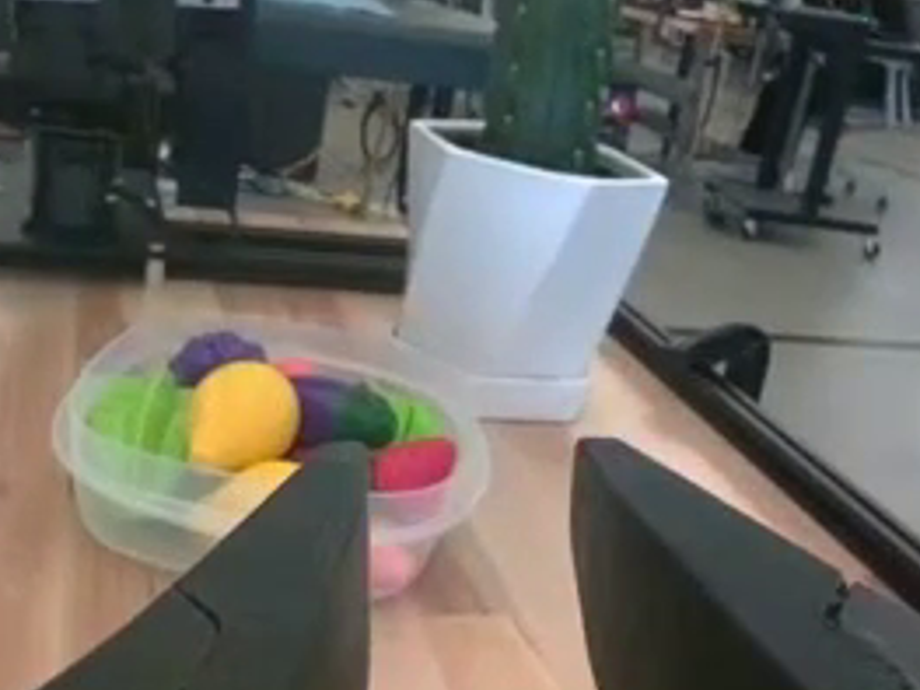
Q1. width of the yellow toy lemon seen at (246, 401)? Use m.
A1. About 0.042 m

Q2. distance camera the yellow toy lemon seen at (246, 401)
Use m.
A2. About 0.440 m

